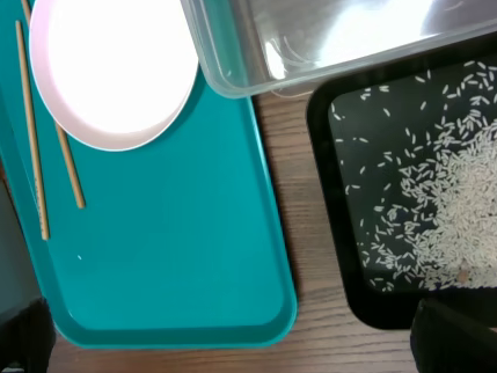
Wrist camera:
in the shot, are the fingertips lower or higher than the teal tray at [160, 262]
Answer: The fingertips are lower in the shot.
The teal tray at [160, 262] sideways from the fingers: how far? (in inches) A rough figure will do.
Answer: Lining my fingers up with the teal tray at [160, 262] takes a sideways move of 3 in left.
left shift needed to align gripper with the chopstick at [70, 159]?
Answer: yes
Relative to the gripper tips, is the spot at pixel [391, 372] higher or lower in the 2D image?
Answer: The spot at pixel [391, 372] is lower in the 2D image.
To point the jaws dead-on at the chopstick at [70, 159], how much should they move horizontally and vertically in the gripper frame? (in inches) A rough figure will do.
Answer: To line the gripper up with the chopstick at [70, 159] in its own frame, it should move 7 in left and 3 in down.
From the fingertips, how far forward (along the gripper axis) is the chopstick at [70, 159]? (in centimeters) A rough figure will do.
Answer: The along-axis distance from the fingertips to the chopstick at [70, 159] works out to 30 cm.
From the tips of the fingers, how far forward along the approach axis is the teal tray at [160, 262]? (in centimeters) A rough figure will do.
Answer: Only counting the approach direction, the teal tray at [160, 262] is forward of the fingertip plane by 24 cm.
